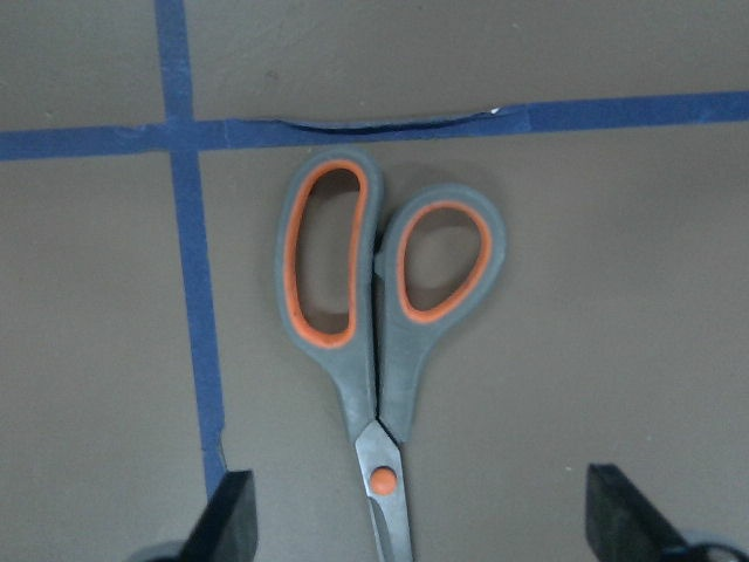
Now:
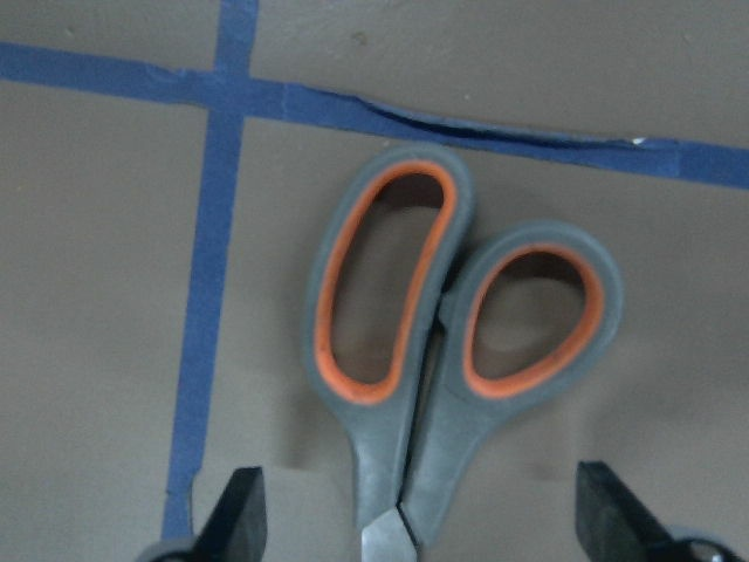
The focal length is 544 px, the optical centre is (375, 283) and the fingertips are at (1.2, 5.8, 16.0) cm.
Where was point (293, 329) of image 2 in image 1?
[270, 304]
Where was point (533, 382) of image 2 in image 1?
[454, 304]
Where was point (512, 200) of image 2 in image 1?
[411, 174]
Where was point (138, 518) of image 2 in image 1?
[184, 474]
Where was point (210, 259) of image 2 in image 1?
[195, 265]
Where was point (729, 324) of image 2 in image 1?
[586, 233]
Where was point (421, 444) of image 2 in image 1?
[384, 368]
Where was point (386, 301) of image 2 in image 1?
[335, 268]
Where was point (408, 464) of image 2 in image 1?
[378, 384]
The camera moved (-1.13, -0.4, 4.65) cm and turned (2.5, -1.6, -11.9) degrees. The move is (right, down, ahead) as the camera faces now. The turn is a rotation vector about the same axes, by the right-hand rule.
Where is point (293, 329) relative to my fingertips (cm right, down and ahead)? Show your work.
Match in image 1: (270, 304)
Lens distortion: small
With the camera's turn undone = (270, 304) rotated by (-2.5, 1.6, 11.9) degrees = (281, 307)
Disparity in y = 307 - 329 = -22 px
Pixels from centre = 307 - 283 = 24 px
Depth = (focal length * move down - pixels from centre * move ahead) / disparity = (544 * (-0.4) - 24 * 4.65) / (-22) = (-217.6 - 111.6) / (-22) = -329.2 / (-22) = 15.0 cm
Right of the camera = (x - centre x) * depth / focal length = (293 - 375) * 15.0 / 544 = -2.3 cm
Down from the camera = (y - centre y) * depth / focal length = (329 - 283) * 15.0 / 544 = 1.3 cm
Offset = (right, down, depth) - fingertips = (-2.3, 1.3, 15.0) - (1.2, 5.8, 16.0) = (-3.5, -4.5, -1.0) cm
Between the fingers? no
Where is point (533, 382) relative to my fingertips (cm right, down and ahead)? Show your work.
Match in image 1: (454, 304)
Lens distortion: small
With the camera's turn undone = (454, 304) rotated by (-2.5, 1.6, 11.9) degrees = (461, 345)
Disparity in x = 461 - 533 = -72 px
Pixels from centre = 461 - 375 = 86 px
Depth = (focal length * move right - pixels from centre * move ahead) / disparity = (544 * (-1.13) - 86 * 4.65) / (-72) = (-614.72 - 399.9) / (-72) = -1014.62 / (-72) = 14.1 cm
Right of the camera = (x - centre x) * depth / focal length = (533 - 375) * 14.1 / 544 = 4.1 cm
Down from the camera = (y - centre y) * depth / focal length = (382 - 283) * 14.1 / 544 = 2.6 cm
Offset = (right, down, depth) - fingertips = (4.1, 2.6, 14.1) - (1.2, 5.8, 16.0) = (2.9, -3.2, -1.9) cm
Between the fingers? no
